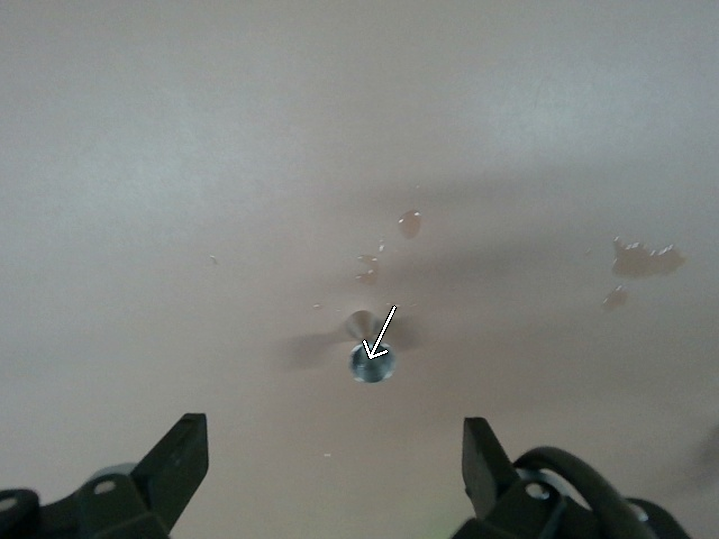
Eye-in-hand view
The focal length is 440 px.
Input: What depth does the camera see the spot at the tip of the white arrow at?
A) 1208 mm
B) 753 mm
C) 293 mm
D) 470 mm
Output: D
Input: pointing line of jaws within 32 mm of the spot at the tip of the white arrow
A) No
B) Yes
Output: A
